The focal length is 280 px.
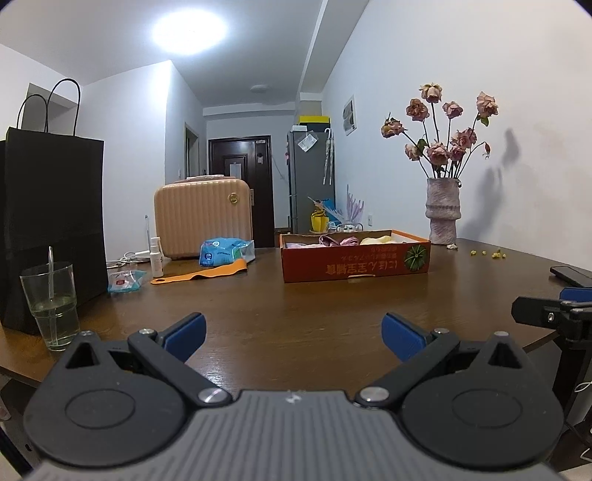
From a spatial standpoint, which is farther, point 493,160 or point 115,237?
point 115,237

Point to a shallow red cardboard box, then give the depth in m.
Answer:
[355, 261], 0.550 m

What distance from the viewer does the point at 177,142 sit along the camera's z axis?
313.4 centimetres

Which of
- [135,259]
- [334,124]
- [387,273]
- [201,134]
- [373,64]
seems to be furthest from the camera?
[201,134]

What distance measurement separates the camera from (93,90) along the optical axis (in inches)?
95.65

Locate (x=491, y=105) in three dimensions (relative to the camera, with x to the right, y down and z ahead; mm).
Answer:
(608, -438, 612)

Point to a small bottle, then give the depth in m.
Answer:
(156,257), 0.609 m

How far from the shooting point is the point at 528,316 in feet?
0.430

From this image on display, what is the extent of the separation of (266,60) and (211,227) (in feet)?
10.453

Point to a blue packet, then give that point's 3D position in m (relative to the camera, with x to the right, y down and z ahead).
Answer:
[222, 251], at (-0.191, 0.013, 0.709)

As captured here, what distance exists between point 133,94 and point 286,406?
3.664 m

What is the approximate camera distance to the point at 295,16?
6.622 ft

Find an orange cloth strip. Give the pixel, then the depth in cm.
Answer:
[201, 274], 60.8 cm

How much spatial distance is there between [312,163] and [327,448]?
348.3 centimetres

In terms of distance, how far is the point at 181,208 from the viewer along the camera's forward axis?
78.3 centimetres

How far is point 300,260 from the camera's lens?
0.543 meters

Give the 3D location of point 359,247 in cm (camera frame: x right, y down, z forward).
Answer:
(13.0, 0.1, 54.4)

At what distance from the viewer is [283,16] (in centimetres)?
202.3

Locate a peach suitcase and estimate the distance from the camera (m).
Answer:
(203, 218), 0.798 m

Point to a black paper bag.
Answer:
(51, 222)

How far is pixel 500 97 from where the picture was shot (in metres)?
0.681

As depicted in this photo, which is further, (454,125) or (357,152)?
(357,152)

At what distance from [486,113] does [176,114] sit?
11.373 feet
